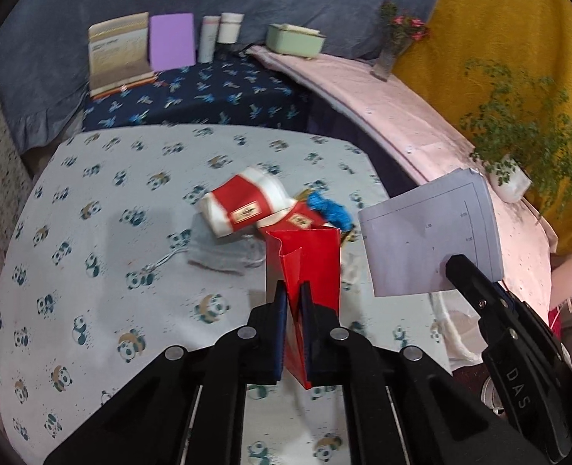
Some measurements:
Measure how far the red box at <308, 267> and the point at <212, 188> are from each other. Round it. approx 23 cm
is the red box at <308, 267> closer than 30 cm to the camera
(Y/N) Y.
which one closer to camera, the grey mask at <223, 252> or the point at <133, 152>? Going with the grey mask at <223, 252>.
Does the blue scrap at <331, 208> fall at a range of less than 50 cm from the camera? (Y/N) Y.
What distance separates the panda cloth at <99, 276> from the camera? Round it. About 21 cm from the camera.
